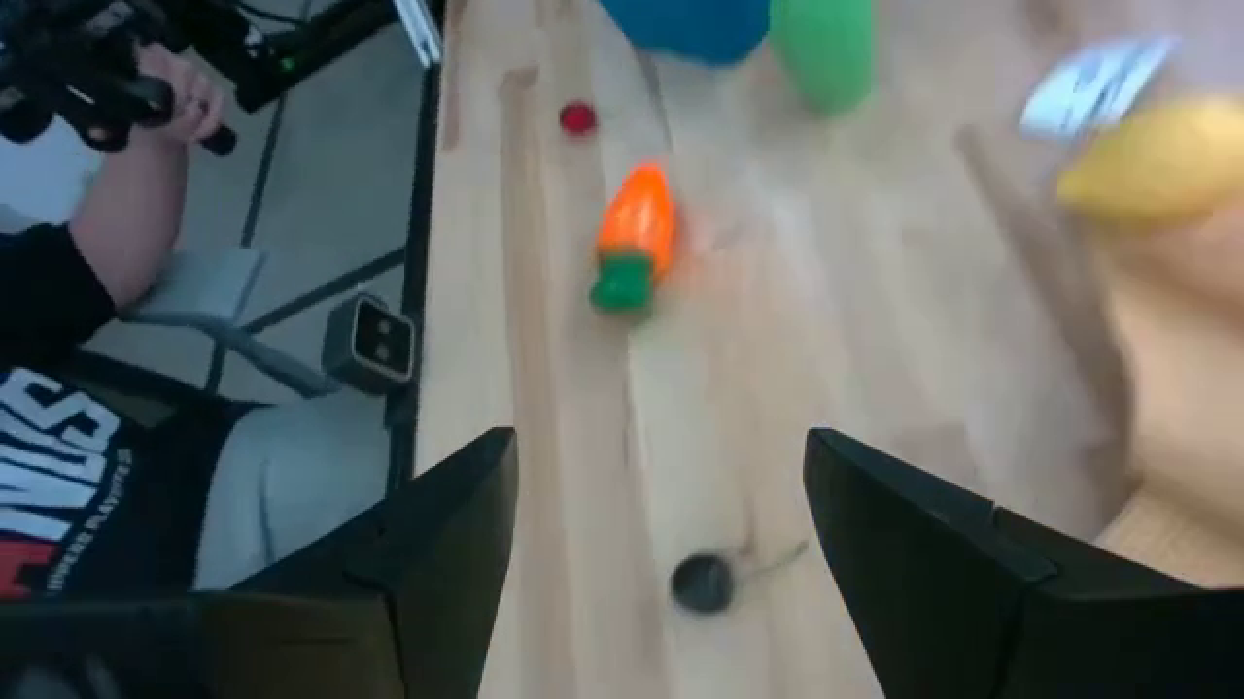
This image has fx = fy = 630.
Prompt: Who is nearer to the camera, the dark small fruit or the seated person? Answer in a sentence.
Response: Measured from the camera, the closer of the dark small fruit and the seated person is the dark small fruit.

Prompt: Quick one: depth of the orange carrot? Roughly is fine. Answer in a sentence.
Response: Along the camera's viewing axis, the orange carrot is 32 centimetres out.

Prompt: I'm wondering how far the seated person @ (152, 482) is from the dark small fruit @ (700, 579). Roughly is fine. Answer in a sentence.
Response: The distance from the dark small fruit to the seated person is 69 centimetres.

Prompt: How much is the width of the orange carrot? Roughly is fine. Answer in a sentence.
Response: A grasp on the orange carrot requires a jaw opening of about 4 centimetres.

